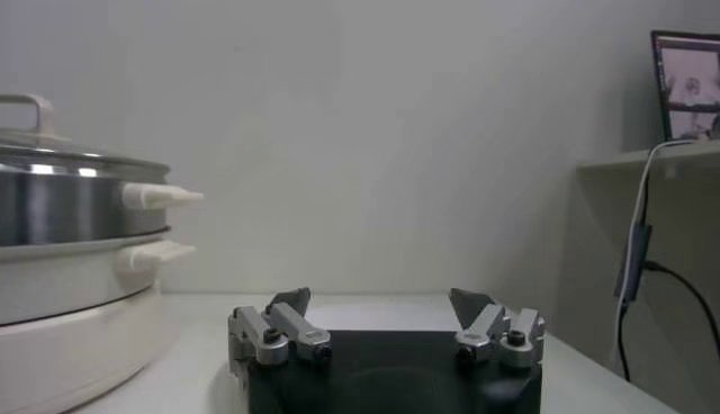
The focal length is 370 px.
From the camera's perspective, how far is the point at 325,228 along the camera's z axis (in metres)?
0.73

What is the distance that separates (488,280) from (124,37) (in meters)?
0.85

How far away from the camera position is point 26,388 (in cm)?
30.5

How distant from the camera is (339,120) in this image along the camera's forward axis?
71.9cm

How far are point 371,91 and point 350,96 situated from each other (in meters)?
0.04

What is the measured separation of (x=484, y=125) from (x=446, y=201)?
17.7 centimetres

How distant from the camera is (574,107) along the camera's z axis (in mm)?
783

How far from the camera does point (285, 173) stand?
711mm

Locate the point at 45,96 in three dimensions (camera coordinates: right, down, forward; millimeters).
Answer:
(-568, -200, 651)

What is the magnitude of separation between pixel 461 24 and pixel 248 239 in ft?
1.98

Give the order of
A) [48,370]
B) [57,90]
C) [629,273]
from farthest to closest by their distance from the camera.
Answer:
1. [57,90]
2. [629,273]
3. [48,370]

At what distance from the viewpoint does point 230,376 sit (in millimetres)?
399

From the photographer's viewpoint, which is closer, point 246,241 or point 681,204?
point 246,241

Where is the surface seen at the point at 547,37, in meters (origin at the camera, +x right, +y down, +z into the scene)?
(0.383, -0.357, 0.765)

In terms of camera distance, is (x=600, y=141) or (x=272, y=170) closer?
(x=272, y=170)

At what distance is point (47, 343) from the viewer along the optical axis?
0.31 m

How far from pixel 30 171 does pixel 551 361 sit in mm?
579

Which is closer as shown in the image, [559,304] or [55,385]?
[55,385]

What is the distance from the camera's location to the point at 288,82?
702 millimetres

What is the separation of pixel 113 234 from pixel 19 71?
0.53m

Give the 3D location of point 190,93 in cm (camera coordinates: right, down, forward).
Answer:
(-32.2, -21.3, 68.1)

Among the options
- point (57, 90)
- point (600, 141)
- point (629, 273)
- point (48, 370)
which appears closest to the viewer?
point (48, 370)

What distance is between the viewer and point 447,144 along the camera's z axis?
0.75 m
